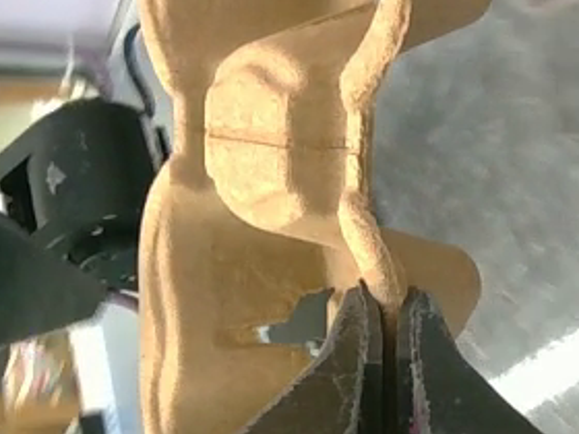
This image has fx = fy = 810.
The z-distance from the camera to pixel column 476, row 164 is 32.8 cm.
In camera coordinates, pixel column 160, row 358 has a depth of 19.7 cm.
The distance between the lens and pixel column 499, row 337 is 32.2 cm.
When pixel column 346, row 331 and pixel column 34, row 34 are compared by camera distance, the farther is pixel column 34, row 34.
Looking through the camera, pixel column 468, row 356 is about 33.9 cm away.
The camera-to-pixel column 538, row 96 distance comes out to 29.4 cm.
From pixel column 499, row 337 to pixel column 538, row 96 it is 9.9 cm.
